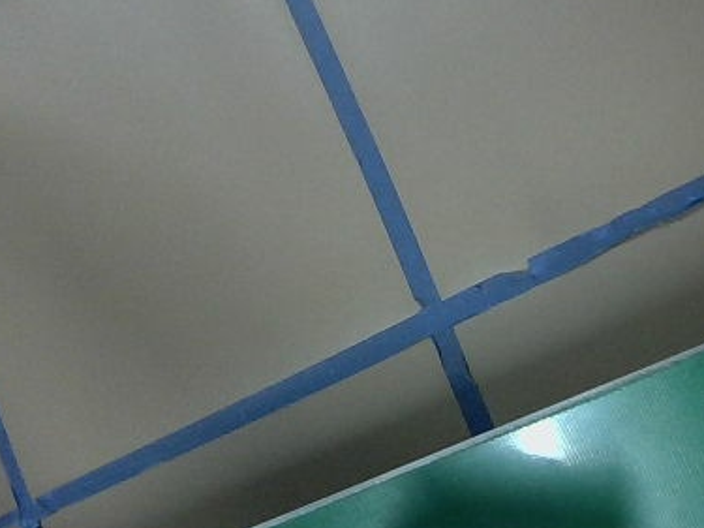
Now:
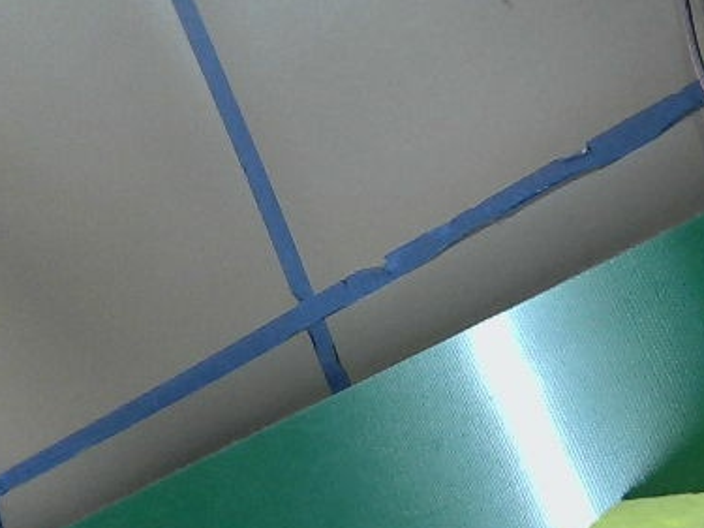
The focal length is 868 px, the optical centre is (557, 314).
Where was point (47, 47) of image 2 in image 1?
[116, 24]
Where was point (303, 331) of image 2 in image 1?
[426, 339]
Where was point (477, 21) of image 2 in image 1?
[649, 7]
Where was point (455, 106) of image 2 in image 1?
[618, 98]
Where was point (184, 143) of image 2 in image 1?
[286, 133]
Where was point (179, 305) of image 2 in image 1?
[274, 309]
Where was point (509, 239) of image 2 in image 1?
[679, 243]
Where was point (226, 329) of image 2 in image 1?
[332, 336]
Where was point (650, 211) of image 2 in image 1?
out of view
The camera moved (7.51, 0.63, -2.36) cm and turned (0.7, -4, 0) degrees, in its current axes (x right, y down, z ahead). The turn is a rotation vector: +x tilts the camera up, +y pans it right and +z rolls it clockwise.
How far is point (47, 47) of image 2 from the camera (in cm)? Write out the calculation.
In image 1: (116, 24)
Lens distortion: small
Corrected for the turn = (116, 24) rotated by (-0.7, 4, 0) degrees = (191, 45)
Shift in x = 191 - 47 = 144 px
Pixels from centre = 191 - 557 = -366 px
Depth = (focal length * move right - pixels from centre * move ahead) / shift = (868 * 7.51 - (-366) * (-2.36)) / 144 = (6518.68 - 863.76) / 144 = 5654.92 / 144 = 39.3 cm
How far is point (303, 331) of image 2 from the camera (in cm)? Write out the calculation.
In image 1: (426, 339)
Lens distortion: small
Corrected for the turn = (426, 339) rotated by (-0.7, 4, 0) degrees = (487, 349)
Shift in x = 487 - 303 = 184 px
Pixels from centre = 487 - 557 = -70 px
Depth = (focal length * move right - pixels from centre * move ahead) / shift = (868 * 7.51 - (-70) * (-2.36)) / 184 = (6518.68 - 165.2) / 184 = 6353.48 / 184 = 34.5 cm
